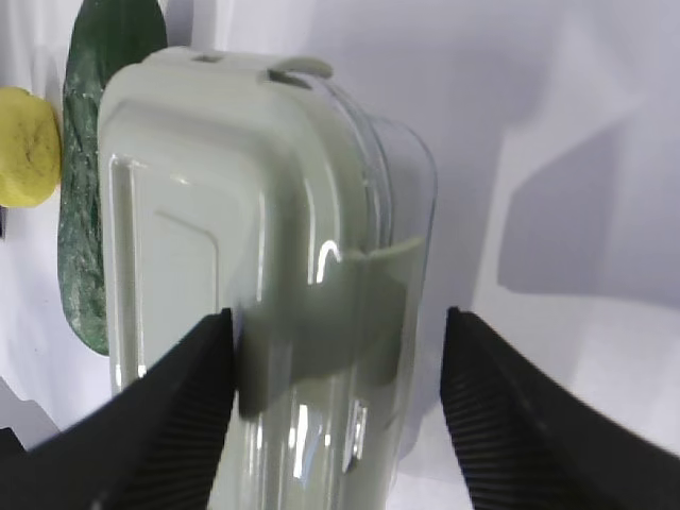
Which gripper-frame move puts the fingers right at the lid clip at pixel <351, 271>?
Right by 3mm, up by 26mm, back by 12mm.

